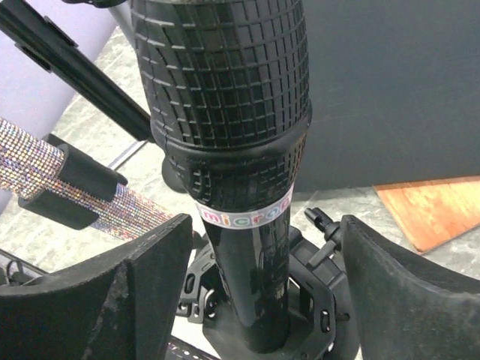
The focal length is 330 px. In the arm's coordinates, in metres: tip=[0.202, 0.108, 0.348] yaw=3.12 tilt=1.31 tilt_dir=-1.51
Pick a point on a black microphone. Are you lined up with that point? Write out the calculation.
Black microphone: at (223, 90)
Where the gripper would land if it went straight down: (264, 219)
Gap right in the picture ~ 0.021 m, ignoring height (the point only appears left of the landing spot because of the viewpoint)
Gap up in the picture ~ 0.001 m
Picture right, in the arm's axes = (cos(yaw), sin(yaw)) = (cos(3.12), sin(3.12)) = (-1.000, 0.022)
Picture up, in the arm's axes = (-sin(yaw), cos(yaw)) = (-0.022, -1.000)
Move = gap right * picture right + gap up * picture up = 0.021 * (-1.000, 0.022) + 0.001 * (-0.022, -1.000) = (-0.021, -0.001) m
Target = tip + move = (0.202, 0.108) + (-0.021, -0.001) = (0.181, 0.107) m
Length of the move = sqrt((-0.021)**2 + (-0.001)**2) = 0.021 m
Lined up (within 0.02 m)? 0.021 >= 0.02, so no
